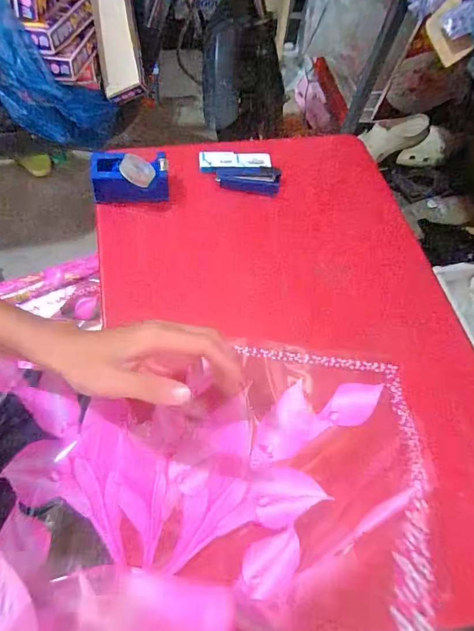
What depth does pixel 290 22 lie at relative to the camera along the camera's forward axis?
162.1 centimetres

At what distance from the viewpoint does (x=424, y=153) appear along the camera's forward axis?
112.1 cm

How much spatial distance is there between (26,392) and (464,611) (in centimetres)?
47.2

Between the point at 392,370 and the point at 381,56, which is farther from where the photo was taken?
the point at 381,56

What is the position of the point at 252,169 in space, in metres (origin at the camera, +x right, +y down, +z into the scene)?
(0.019, -0.215, 0.578)

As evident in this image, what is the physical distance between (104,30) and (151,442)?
35.33 inches

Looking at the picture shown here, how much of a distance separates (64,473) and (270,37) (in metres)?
1.048

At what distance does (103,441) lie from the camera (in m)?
0.401

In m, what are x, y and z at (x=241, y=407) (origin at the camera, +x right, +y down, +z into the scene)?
(0.001, 0.101, 0.437)

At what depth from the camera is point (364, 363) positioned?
18.75 inches

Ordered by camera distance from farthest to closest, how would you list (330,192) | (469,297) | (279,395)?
(469,297) > (330,192) > (279,395)

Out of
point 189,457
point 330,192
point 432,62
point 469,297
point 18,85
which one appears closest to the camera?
point 189,457

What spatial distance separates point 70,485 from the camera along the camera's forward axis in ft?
1.238

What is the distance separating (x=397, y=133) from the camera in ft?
3.773

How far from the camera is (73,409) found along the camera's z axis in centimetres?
41.1

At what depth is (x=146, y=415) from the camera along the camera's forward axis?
1.371 ft

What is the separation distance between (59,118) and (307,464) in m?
0.856

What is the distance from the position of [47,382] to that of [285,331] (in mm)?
326

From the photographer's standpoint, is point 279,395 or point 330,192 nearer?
point 279,395

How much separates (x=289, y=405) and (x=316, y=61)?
50.47 inches

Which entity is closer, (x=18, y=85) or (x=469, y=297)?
(x=18, y=85)

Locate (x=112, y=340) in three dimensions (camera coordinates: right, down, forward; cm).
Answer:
(-10.5, 2.1, 31.7)

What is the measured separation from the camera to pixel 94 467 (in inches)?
15.28
